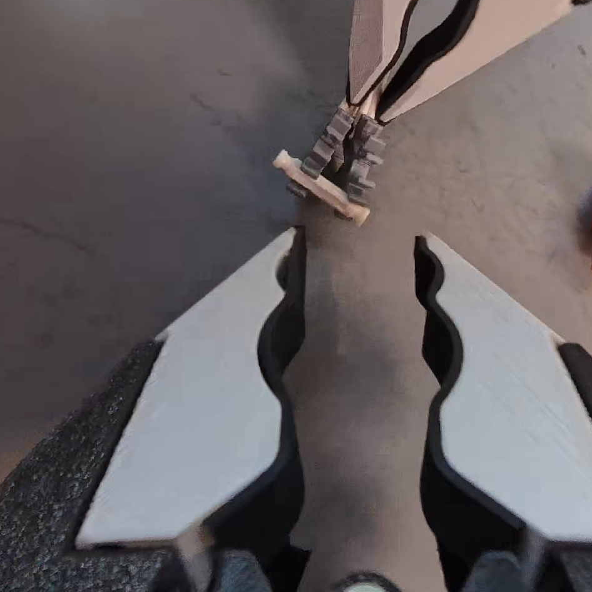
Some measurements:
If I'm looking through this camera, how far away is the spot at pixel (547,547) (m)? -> 0.059 metres.
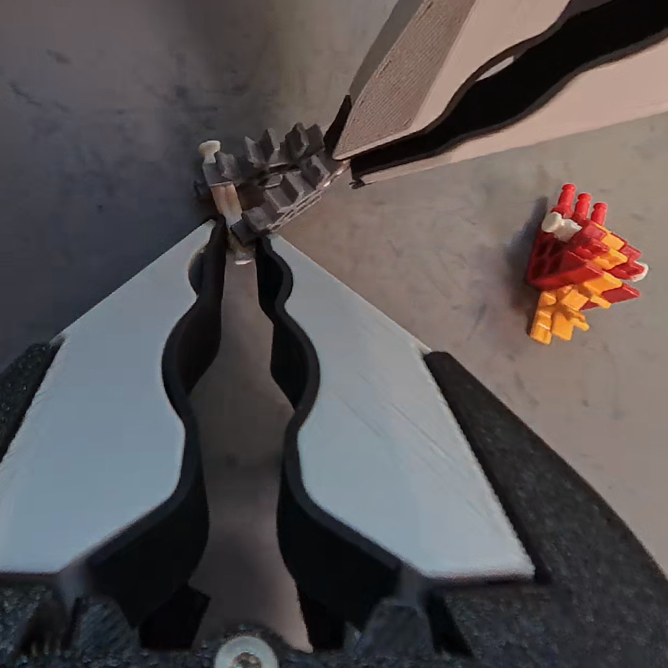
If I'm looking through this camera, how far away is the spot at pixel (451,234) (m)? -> 0.180 metres.
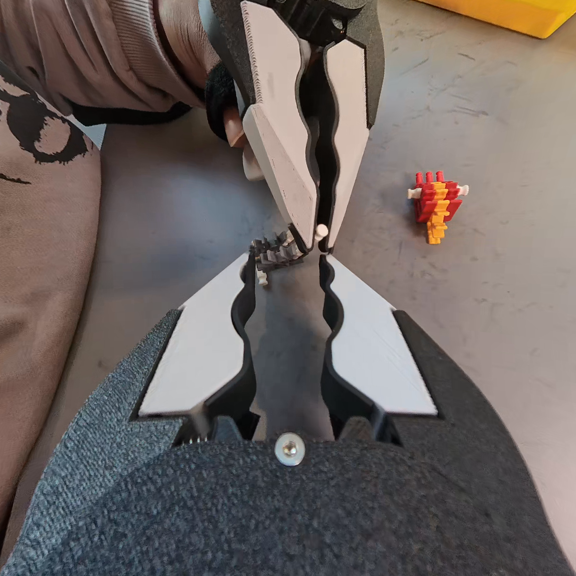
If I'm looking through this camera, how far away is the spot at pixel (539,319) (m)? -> 0.137 metres.
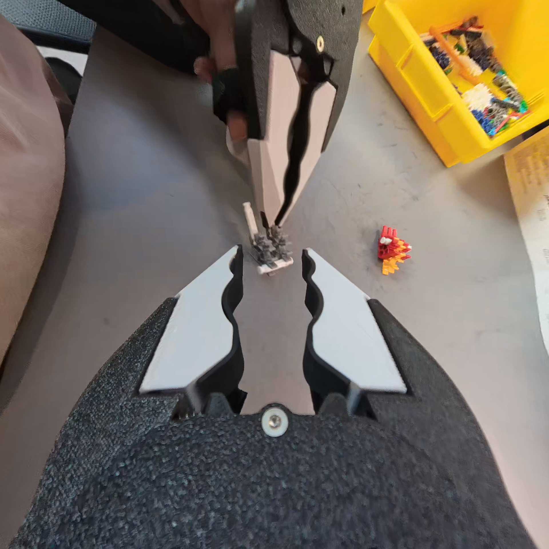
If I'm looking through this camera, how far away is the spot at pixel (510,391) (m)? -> 0.250 metres.
